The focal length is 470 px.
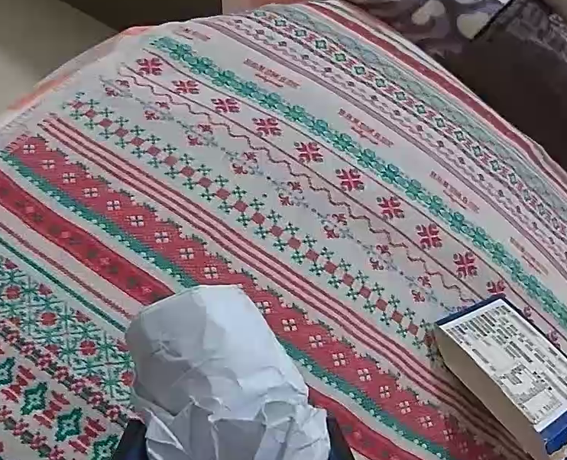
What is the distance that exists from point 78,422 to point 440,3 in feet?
1.539

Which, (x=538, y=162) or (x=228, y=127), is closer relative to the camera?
(x=228, y=127)

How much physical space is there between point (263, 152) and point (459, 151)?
16.3 centimetres

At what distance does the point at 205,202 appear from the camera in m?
0.242

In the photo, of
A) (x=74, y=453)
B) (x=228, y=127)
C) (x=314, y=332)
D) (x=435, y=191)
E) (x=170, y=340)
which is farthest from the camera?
(x=435, y=191)

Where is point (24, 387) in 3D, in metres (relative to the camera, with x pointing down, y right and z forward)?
(0.061, -0.106, 0.163)

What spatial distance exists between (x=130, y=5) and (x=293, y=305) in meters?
0.607

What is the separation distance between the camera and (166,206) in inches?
9.16

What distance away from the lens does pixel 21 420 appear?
15.6 cm

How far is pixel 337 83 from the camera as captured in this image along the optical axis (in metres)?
0.332

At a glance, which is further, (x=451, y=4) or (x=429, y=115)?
(x=451, y=4)

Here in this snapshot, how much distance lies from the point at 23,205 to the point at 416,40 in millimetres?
394

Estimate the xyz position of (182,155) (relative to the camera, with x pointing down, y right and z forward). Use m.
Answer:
(-0.042, -0.055, 0.254)

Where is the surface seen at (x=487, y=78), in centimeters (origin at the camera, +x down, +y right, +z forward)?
(-15.9, 20.4, 42.4)

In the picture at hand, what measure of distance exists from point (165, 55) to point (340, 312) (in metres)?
0.202

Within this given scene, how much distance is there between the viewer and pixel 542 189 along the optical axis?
370 mm

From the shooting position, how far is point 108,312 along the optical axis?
0.635 ft

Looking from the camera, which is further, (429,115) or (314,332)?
(429,115)

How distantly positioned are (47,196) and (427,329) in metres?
0.213

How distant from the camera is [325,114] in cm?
30.7

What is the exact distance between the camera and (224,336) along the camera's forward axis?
104 mm

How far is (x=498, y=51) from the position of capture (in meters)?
0.413

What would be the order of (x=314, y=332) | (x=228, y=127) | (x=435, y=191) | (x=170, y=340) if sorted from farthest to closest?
1. (x=435, y=191)
2. (x=228, y=127)
3. (x=314, y=332)
4. (x=170, y=340)
